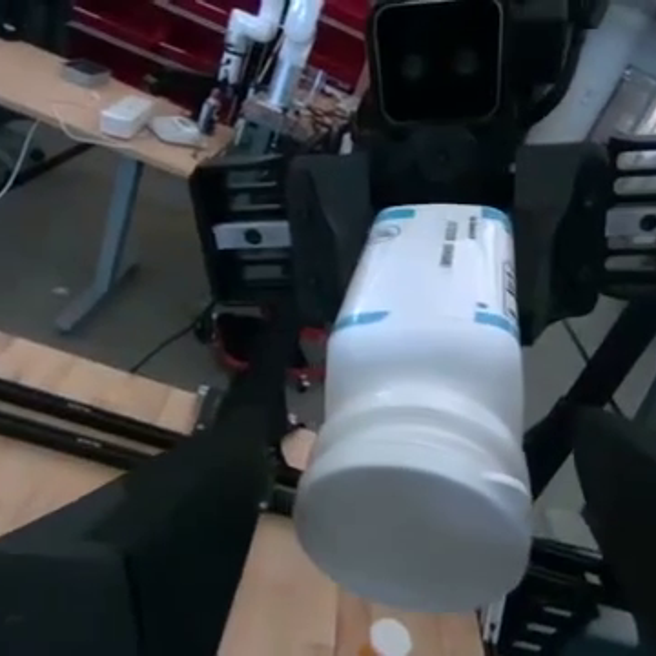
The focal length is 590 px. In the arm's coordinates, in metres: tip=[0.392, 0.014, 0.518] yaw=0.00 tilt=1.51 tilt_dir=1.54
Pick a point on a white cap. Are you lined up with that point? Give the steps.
White cap: at (416, 492)
Going straight down, the gripper lands at: (428, 436)
Gap right in the picture ~ -0.004 m
Gap up in the picture ~ -0.020 m
Picture right, in the arm's axes = (cos(yaw), sin(yaw)) = (cos(0.00), sin(0.00)) = (1.000, 0.000)
Picture up, in the arm's axes = (-sin(yaw), cos(yaw)) = (0.000, 1.000)
Move = gap right * picture right + gap up * picture up = -0.004 * (1.000, 0.000) + (-0.020) * (0.000, 1.000) = (-0.004, -0.020) m
New position = tip + move = (0.392, 0.014) + (-0.004, -0.020) = (0.388, -0.006) m
Distance to move = sqrt((-0.004)**2 + (-0.020)**2) = 0.02040 m
Lined up (within 0.02 m)? 0.02040 >= 0.02, so no
